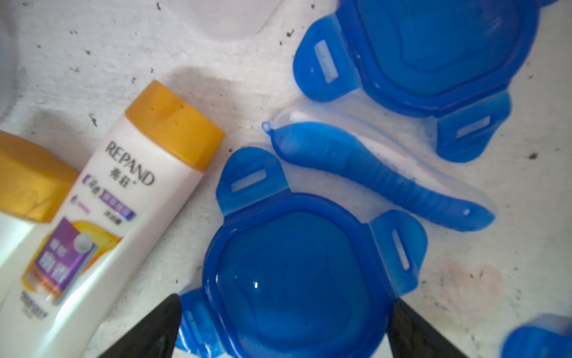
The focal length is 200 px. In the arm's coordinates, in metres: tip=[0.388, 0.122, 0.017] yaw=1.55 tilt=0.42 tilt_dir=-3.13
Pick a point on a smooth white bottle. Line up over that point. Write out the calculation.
Smooth white bottle: pixel (124, 202)
Where the gripper would land: (281, 301)
Offset right in the picture: about -0.062 m
Offset up in the picture: about 0.045 m
Picture right, in the arm's axes = (cos(yaw), sin(yaw)) = (cos(1.55), sin(1.55)) = (0.021, 1.000)
Picture up, in the arm's axes = (-sin(yaw), cos(yaw)) = (-1.000, 0.021)
Move = offset right * picture right + offset up * picture up = -0.062 * (0.021, 1.000) + 0.045 * (-1.000, 0.021) = (-0.046, -0.061) m
New position = tip + move = (0.388, 0.122) + (-0.046, -0.061) = (0.342, 0.061) m
Distance to move = sqrt((-0.046)^2 + (-0.061)^2) = 0.076 m
Lined up before the move (within 0.02 m)? 0.076 >= 0.02, so no
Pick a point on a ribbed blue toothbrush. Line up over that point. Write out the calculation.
Ribbed blue toothbrush: pixel (387, 176)
Where the gripper would land: (281, 301)
Offset right in the picture: about 0.047 m
Offset up in the picture: about 0.055 m
Picture right, in the arm's axes = (cos(yaw), sin(yaw)) = (cos(1.55), sin(1.55)) = (0.021, 1.000)
Picture up, in the arm's axes = (-sin(yaw), cos(yaw)) = (-1.000, 0.021)
Move = offset right * picture right + offset up * picture up = 0.047 * (0.021, 1.000) + 0.055 * (-1.000, 0.021) = (-0.054, 0.048) m
New position = tip + move = (0.388, 0.122) + (-0.054, 0.048) = (0.334, 0.170) m
Distance to move = sqrt((-0.054)^2 + 0.048^2) = 0.072 m
Lined up before the move (within 0.02 m)? 0.072 >= 0.02, so no
